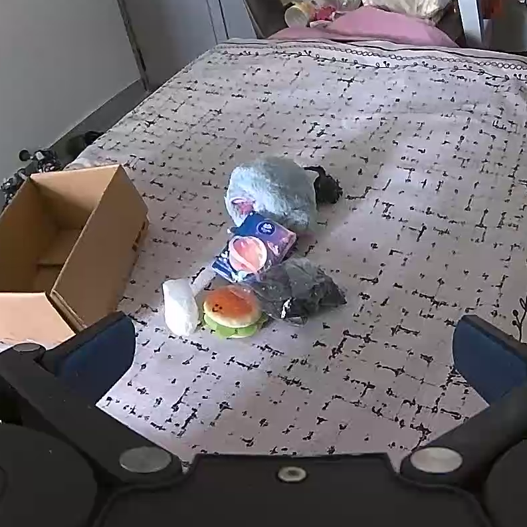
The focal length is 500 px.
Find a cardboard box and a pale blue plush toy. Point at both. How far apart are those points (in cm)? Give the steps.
Cardboard box: at (87, 252), depth ≈ 47.1 cm
Pale blue plush toy: at (272, 187), depth ≈ 49.9 cm
Difference across the image ≈ 19.9 cm
Depth difference = 49.9 − 47.1 = 2.8 cm
Total distance = √(difference across the image² + depth difference²) = √(19.9² + 2.8²) = 20.1 cm
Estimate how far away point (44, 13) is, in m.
1.553
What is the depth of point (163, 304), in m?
0.507
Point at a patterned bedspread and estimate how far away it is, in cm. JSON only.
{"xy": [471, 165], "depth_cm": 57.4}
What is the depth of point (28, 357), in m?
0.081
